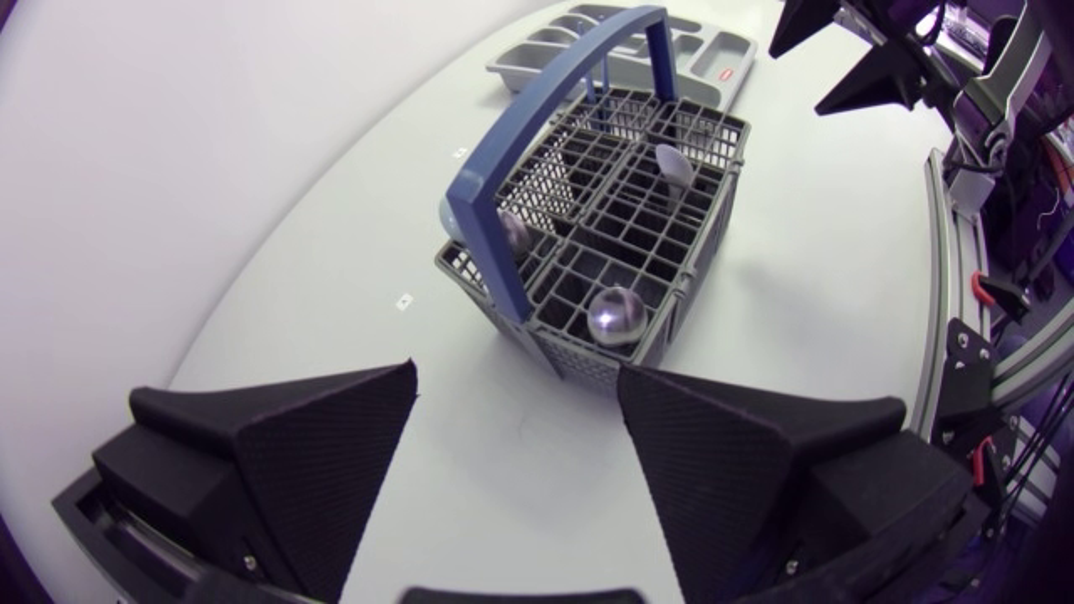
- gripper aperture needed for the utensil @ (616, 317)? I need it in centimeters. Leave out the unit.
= 2.8
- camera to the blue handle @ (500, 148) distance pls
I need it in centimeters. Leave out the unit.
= 14.6
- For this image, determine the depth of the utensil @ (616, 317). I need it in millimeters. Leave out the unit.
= 175
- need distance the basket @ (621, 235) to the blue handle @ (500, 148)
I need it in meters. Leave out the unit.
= 0.102
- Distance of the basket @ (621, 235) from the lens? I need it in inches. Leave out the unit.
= 8.6
